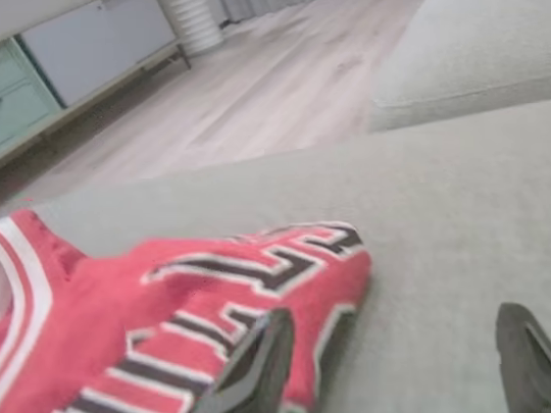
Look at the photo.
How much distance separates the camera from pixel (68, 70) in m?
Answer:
I'd say 2.480 meters.
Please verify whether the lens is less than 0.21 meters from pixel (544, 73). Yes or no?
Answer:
No
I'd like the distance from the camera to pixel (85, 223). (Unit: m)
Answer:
0.438 meters.
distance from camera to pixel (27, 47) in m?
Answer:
That's 2.338 meters.
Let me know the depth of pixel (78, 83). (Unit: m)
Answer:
It's 2.513 meters away.
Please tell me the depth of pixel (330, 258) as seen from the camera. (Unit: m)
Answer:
Pixel (330, 258) sits about 0.195 meters away.
